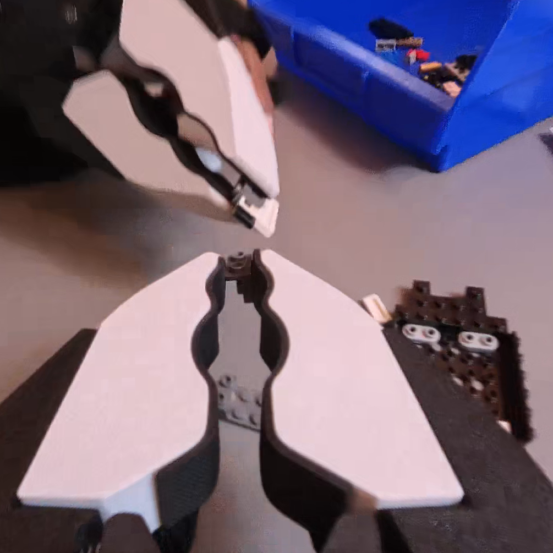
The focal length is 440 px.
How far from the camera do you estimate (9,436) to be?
0.224 feet

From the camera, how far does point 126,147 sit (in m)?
0.171

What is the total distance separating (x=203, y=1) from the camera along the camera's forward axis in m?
0.151

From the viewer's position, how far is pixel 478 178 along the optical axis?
27.8 cm

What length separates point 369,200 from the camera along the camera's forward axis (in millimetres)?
271

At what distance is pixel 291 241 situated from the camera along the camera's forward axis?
0.823ft

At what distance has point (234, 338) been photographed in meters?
0.212

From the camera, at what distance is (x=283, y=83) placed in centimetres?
35.7

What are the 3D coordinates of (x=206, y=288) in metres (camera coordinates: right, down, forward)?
(-0.018, 0.003, 0.108)

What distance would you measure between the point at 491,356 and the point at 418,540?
160mm

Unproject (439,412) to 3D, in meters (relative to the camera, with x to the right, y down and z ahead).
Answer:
(0.028, 0.024, 0.079)

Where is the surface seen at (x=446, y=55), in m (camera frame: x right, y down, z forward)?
(0.133, -0.176, 0.368)

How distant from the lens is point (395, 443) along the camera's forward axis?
0.072 meters
